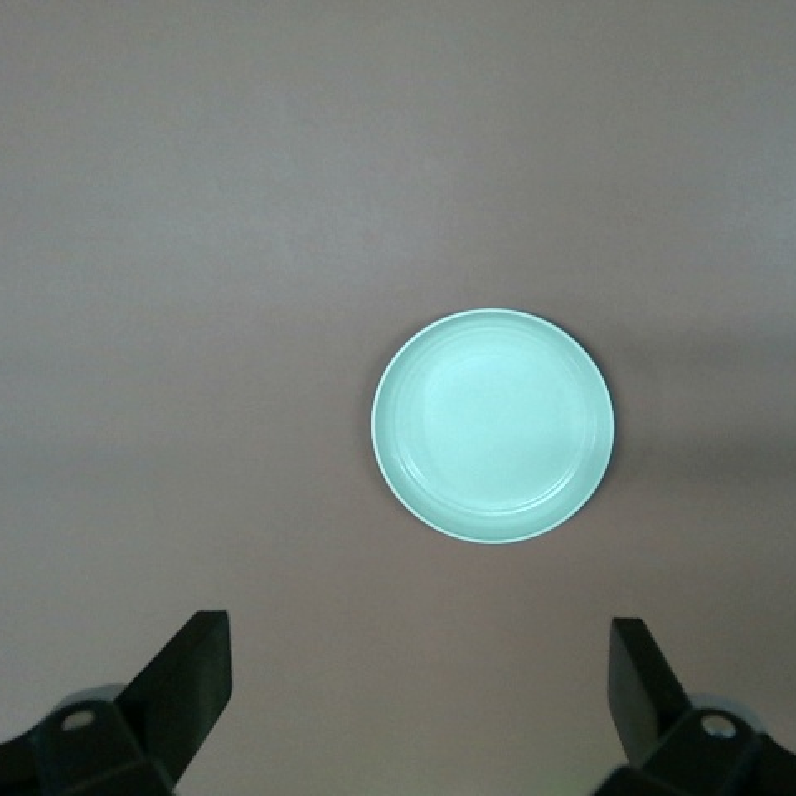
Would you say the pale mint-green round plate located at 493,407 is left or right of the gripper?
Measured against the claw, the pale mint-green round plate located at 493,407 lies right.
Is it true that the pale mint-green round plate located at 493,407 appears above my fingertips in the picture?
Yes.
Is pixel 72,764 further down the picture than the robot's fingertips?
Yes.
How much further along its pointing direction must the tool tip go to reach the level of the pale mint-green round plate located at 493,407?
Along where the gripper points, the separation between its tips and the pale mint-green round plate located at 493,407 is 39.0 centimeters.
